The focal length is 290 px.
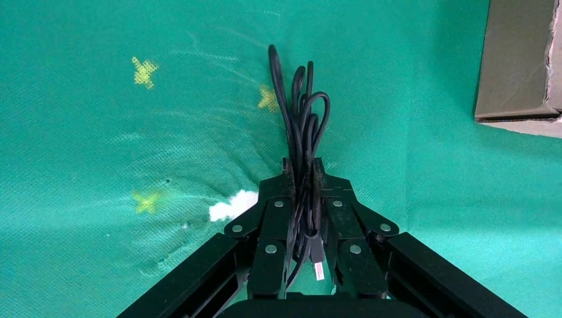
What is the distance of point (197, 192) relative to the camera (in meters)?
0.165

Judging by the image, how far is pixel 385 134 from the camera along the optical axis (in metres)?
0.191

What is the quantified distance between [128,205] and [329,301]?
13.2 cm

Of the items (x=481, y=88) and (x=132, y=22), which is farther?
(x=481, y=88)

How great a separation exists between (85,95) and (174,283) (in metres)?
0.122

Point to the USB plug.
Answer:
(319, 262)

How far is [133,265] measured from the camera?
0.523 feet

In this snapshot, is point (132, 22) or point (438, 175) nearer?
point (132, 22)

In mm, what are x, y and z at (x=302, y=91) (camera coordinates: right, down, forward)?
(12, -43, 174)

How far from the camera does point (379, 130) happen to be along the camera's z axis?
18.9 centimetres

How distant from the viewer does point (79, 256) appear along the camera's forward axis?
0.501 feet

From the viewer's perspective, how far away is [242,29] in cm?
16.5

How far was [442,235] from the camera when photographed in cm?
20.7

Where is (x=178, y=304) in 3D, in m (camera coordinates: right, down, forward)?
(-0.026, 0.035, 0.071)

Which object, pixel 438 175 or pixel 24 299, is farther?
pixel 438 175

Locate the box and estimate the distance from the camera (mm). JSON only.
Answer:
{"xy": [519, 59], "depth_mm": 175}

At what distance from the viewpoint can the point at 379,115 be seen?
18.9 cm

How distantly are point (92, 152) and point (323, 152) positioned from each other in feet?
0.423

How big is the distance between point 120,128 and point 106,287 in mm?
87
